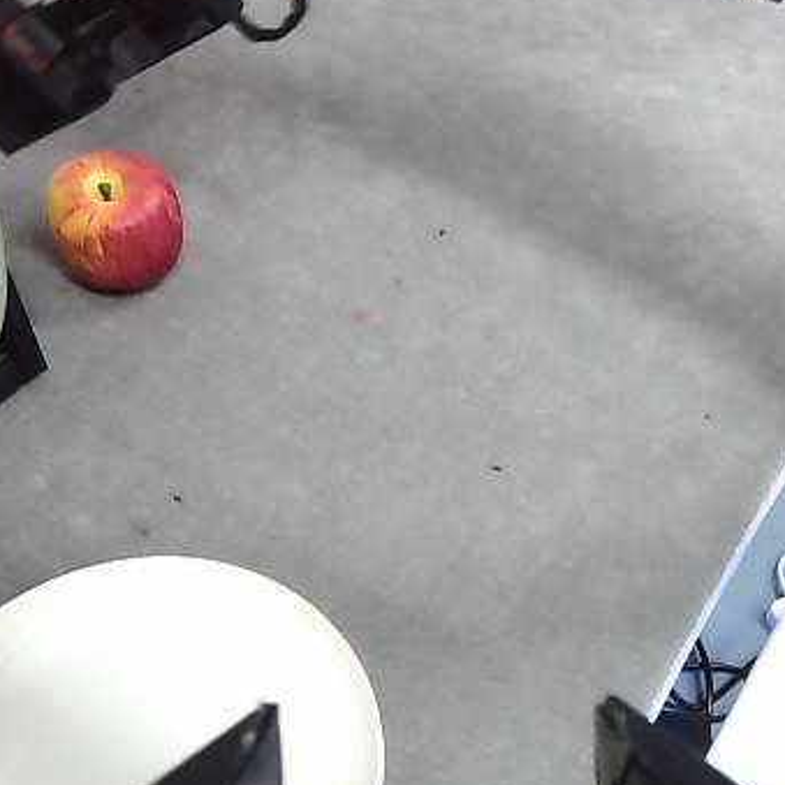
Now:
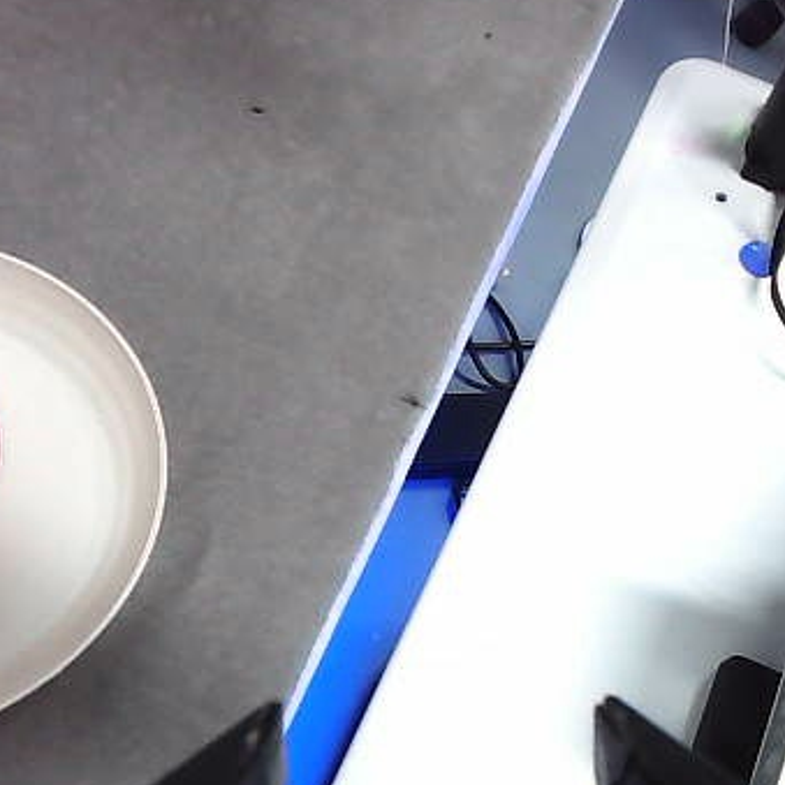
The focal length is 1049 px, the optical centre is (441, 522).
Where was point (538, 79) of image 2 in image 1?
[751, 456]
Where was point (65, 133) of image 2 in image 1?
[333, 477]
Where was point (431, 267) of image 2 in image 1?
[641, 619]
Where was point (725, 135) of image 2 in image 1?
out of view
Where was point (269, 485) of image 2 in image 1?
out of view
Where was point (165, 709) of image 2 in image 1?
out of view
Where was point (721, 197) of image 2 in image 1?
out of view
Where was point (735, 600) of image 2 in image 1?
out of view
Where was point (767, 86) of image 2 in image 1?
out of view
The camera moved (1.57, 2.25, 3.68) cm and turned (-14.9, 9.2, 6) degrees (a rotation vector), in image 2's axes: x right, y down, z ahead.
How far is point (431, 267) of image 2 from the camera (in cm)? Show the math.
Match in image 1: (641, 619)
Lens distortion: small
Without the rotation = (641, 619) rotated by (14.9, -9.2, -6) degrees = (466, 332)
Parallax in y = 332 − 267 = 65 px
Pixels from centre = 332 − 522 = -190 px
Depth = (focal length × move down − pixels from centre × move ahead) / parallax = (1049 × 2.25 − (-190) × 3.68) / 65 = (2360.25 − (-699.2)) / 65 = 3059.45 / 65 = 47.1 cm
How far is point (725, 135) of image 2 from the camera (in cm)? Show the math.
Match in image 1: out of view, so can't triangulate
Estimated depth ≈ 52.6 cm
